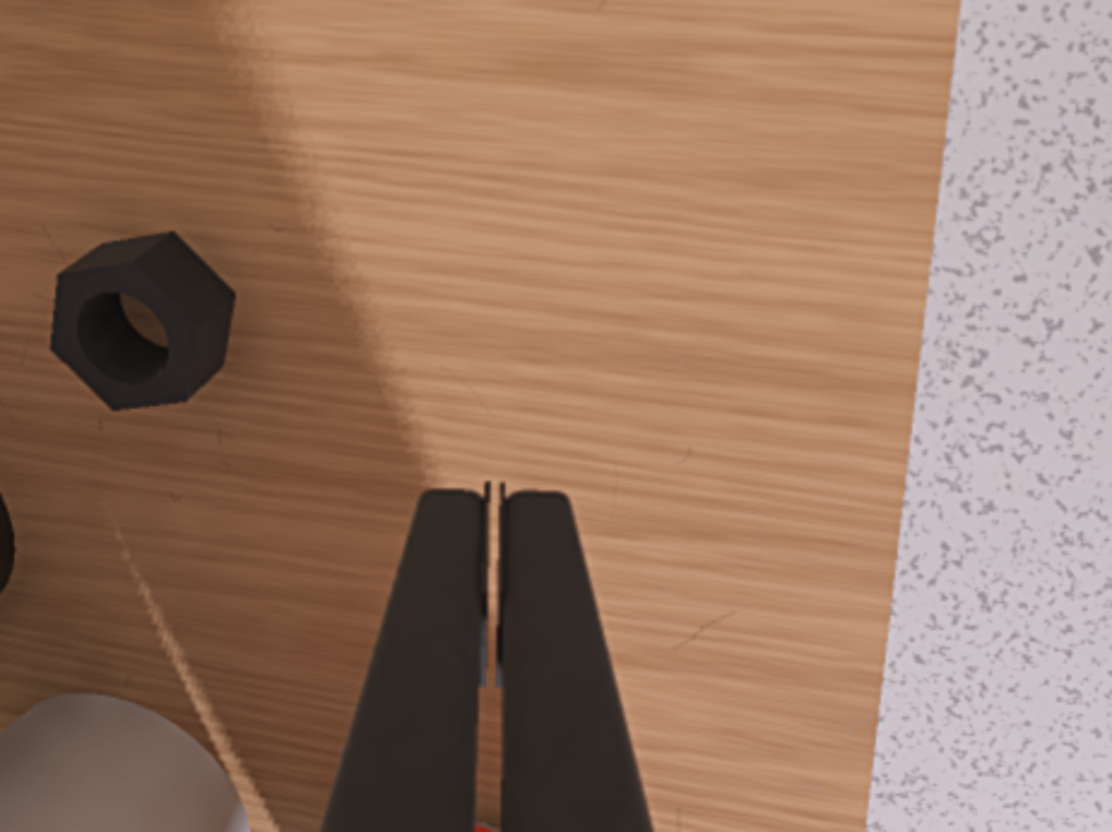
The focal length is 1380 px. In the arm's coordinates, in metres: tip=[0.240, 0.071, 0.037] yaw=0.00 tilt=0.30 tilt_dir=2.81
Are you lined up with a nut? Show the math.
Nut: at (111, 337)
Spot straight below the gripper: (630, 269)
Offset right in the image ≈ -0.088 m
Offset up in the image ≈ -0.023 m
Image right, in the arm's axes = (cos(yaw), sin(yaw)) = (cos(0.00), sin(0.00)) = (1.000, 0.000)
Image up, in the arm's axes = (-sin(yaw), cos(yaw)) = (0.000, 1.000)
Move = offset right × image right + offset up × image up = -0.088 × (1.000, 0.000) + (-0.023) × (0.000, 1.000) = (-0.088, -0.023) m
Goal = tip + move = (0.240, 0.071) + (-0.088, -0.023) = (0.152, 0.048) m
Distance to move = √((-0.088)² + (-0.023)²) = 0.091 m
Lined up (within 0.02 m)? 0.091 ≥ 0.02, so no
